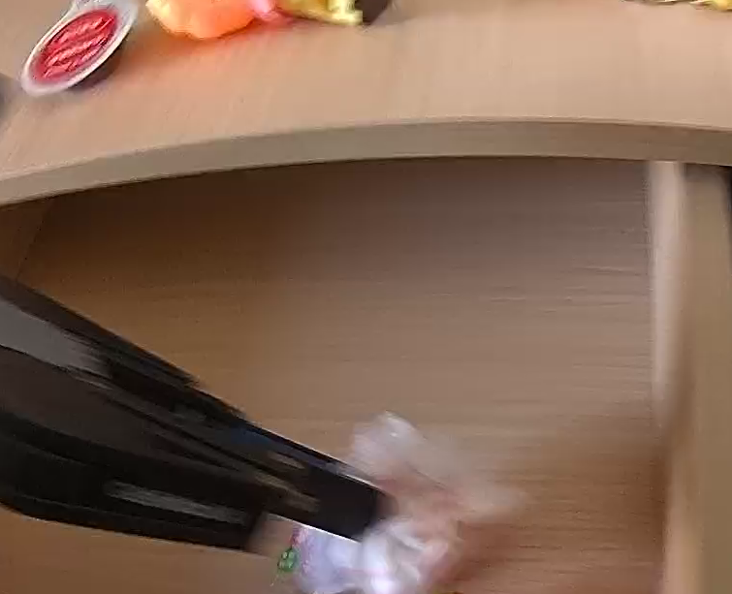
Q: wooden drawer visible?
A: Yes.
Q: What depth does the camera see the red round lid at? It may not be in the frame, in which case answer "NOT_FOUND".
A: 33.6 cm.
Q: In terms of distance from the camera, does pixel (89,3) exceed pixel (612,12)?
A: Yes.
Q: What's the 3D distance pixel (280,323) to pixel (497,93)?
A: 16.5 cm.
